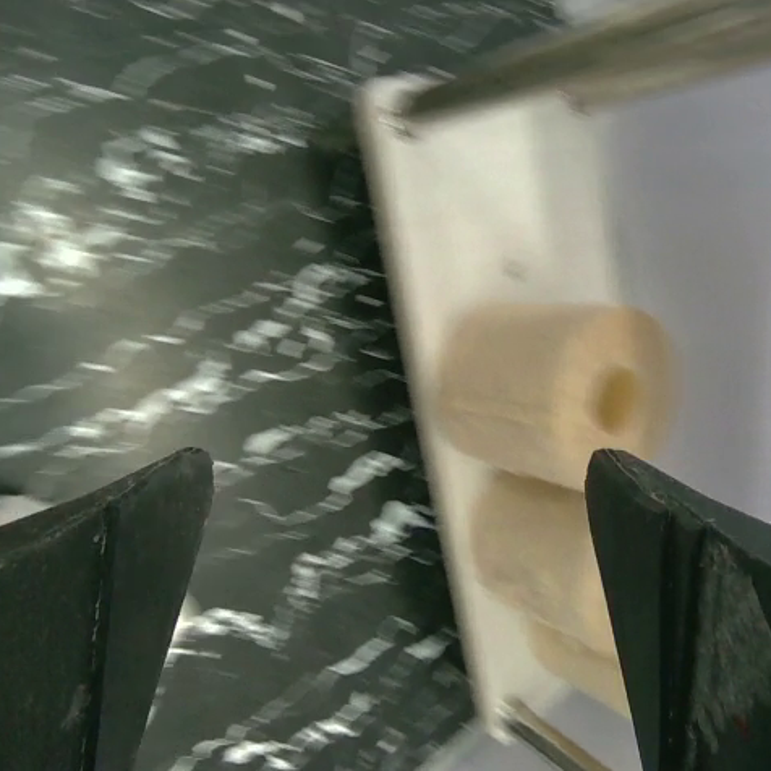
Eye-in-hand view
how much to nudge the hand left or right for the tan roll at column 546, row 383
7.6 cm to the right
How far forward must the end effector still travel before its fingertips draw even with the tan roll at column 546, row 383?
~15.5 cm
